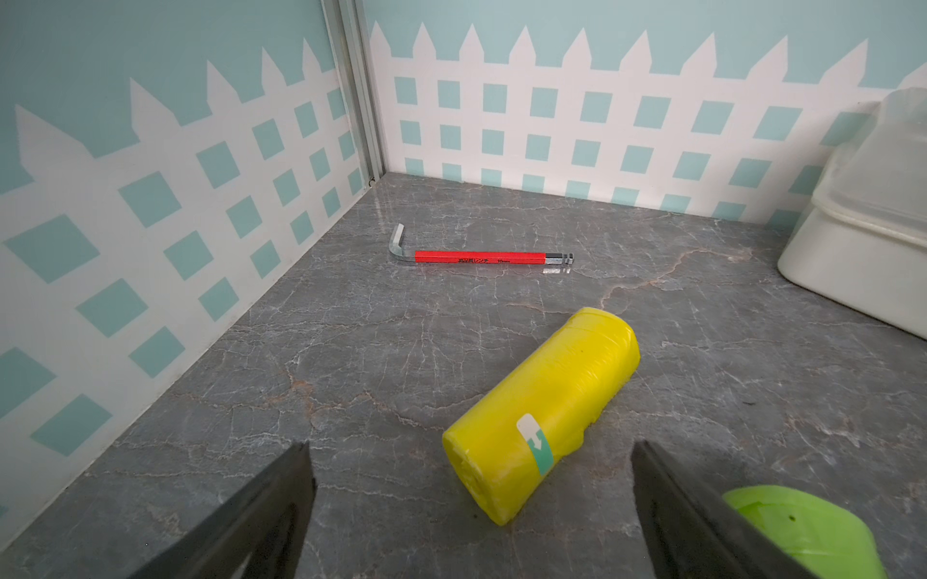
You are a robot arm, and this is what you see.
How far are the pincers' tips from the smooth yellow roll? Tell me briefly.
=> 7.4 centimeters, roughly.
